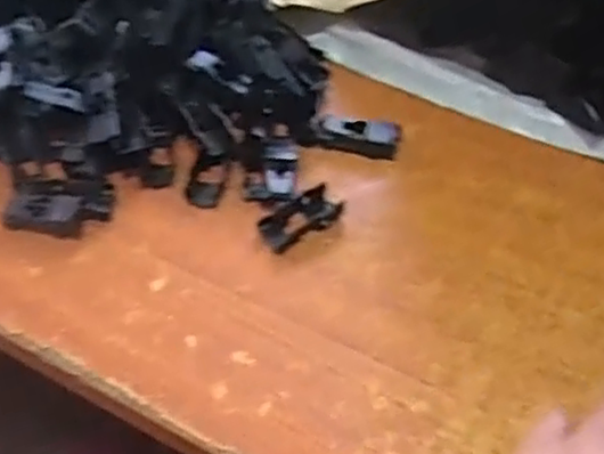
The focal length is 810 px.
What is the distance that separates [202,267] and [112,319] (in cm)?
6.2

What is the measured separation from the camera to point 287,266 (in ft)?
1.616

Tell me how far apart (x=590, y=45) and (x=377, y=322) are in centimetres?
23.6

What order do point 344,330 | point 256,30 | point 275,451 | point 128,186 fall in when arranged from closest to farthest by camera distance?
1. point 275,451
2. point 344,330
3. point 128,186
4. point 256,30

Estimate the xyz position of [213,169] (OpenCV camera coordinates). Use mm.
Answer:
(-58, -38, 532)

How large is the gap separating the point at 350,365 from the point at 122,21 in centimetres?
27.9

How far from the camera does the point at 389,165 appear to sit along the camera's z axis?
538 millimetres

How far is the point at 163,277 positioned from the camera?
1.603 feet

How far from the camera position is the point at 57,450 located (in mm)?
837

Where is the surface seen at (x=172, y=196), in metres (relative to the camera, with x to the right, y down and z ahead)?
(-0.084, -0.020, 0.526)

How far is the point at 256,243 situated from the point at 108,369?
0.382 feet

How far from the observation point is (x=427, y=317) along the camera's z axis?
0.469 meters

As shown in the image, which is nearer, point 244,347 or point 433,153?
point 244,347

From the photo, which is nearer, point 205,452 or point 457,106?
point 205,452

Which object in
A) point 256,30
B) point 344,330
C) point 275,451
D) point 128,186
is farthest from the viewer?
point 256,30

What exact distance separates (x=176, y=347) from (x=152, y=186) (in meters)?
0.123

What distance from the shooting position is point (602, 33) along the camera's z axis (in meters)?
0.526

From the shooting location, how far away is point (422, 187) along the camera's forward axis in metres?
0.526

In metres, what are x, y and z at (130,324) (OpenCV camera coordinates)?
(-0.099, 0.056, 0.468)

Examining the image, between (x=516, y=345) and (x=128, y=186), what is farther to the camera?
(x=128, y=186)

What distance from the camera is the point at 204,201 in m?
0.521

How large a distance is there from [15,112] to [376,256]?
25.9 cm

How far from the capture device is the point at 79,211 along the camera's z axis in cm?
50.0
